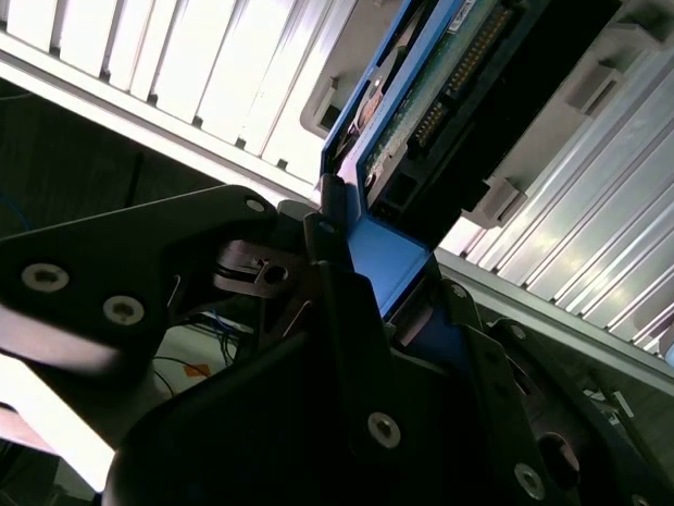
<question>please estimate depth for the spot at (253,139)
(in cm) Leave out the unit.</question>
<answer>37.4</answer>
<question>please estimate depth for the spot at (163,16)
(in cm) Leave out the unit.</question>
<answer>32.6</answer>
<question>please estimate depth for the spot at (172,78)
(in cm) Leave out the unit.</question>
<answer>35.0</answer>
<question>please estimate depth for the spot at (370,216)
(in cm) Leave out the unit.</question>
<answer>12.8</answer>
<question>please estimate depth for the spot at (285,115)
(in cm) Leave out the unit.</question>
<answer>36.3</answer>
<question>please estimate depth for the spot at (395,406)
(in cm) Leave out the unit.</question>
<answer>7.0</answer>
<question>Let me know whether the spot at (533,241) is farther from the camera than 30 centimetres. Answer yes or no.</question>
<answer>yes</answer>
